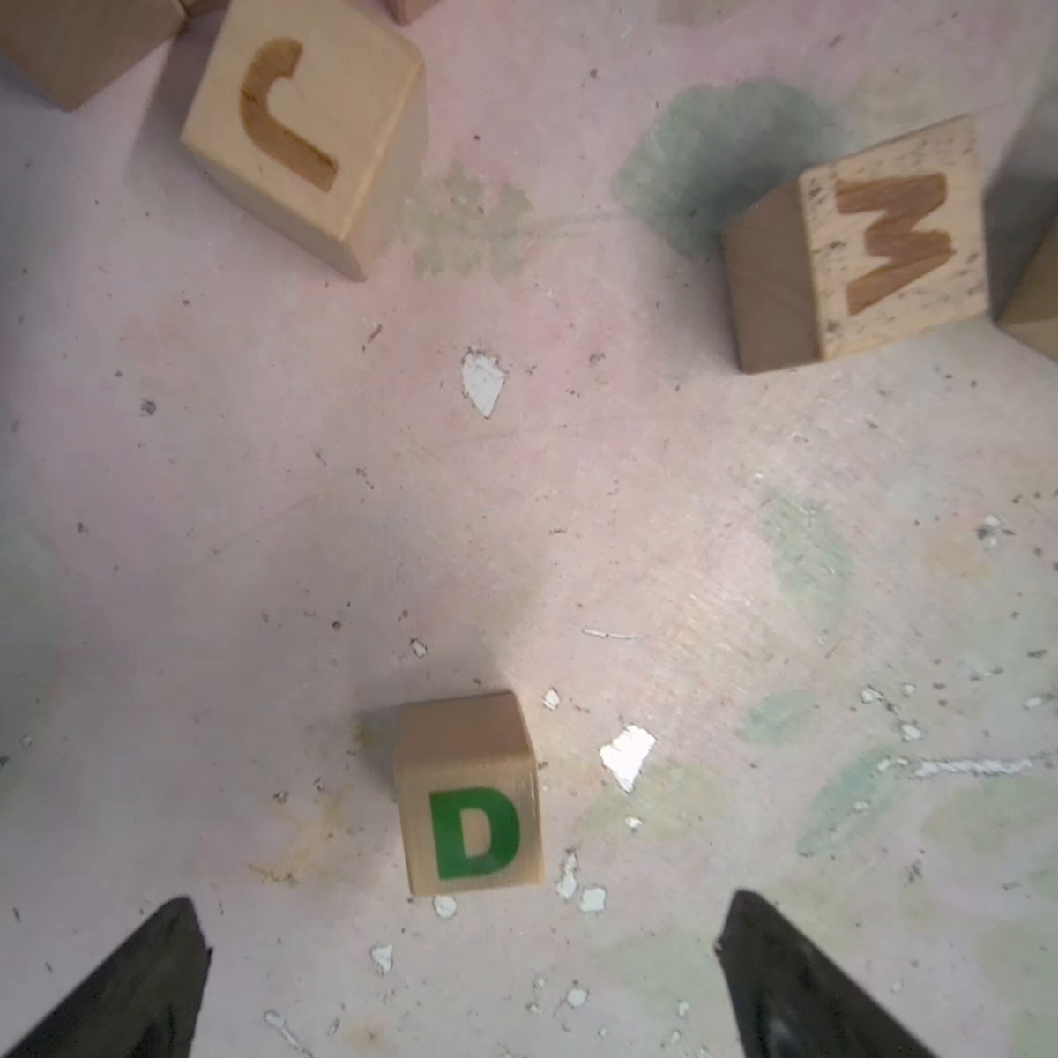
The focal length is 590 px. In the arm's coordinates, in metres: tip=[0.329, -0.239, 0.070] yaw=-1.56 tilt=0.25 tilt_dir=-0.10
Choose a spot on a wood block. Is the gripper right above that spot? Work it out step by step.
Wood block: pixel (465, 765)
Where the gripper would land: (457, 803)
Gap right in the picture ≈ 0.002 m
Gap up in the picture ≈ 0.007 m
Picture right, in the arm's axes = (cos(yaw), sin(yaw)) = (cos(-1.56), sin(-1.56)) = (0.011, -1.000)
Picture up, in the arm's axes = (-sin(yaw), cos(yaw)) = (1.000, 0.011)
Move = gap right × picture right + gap up × picture up = 0.002 × (0.011, -1.000) + 0.007 × (1.000, 0.011) = (0.007, -0.002) m
Goal = tip + move = (0.329, -0.239) + (0.007, -0.002) = (0.336, -0.241) m
Distance to move = √(0.007² + (-0.002)²) = 0.007 m
Lined up (within 0.02 m)? 0.007 < 0.02, so yes
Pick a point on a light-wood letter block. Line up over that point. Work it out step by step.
Light-wood letter block: pixel (70, 46)
Where the gripper would land: (457, 803)
Gap right in the picture ≈ -0.063 m
Gap up in the picture ≈ 0.127 m
Picture right, in the arm's axes = (cos(yaw), sin(yaw)) = (cos(-1.56), sin(-1.56)) = (0.011, -1.000)
Picture up, in the arm's axes = (-sin(yaw), cos(yaw)) = (1.000, 0.011)
Move = gap right × picture right + gap up × picture up = -0.063 × (0.011, -1.000) + 0.127 × (1.000, 0.011) = (0.126, 0.064) m
Goal = tip + move = (0.329, -0.239) + (0.126, 0.064) = (0.455, -0.175) m
Distance to move = √(0.126² + 0.064²) = 0.141 m
Lined up already (within 0.02 m)? 0.141 ≥ 0.02, so no
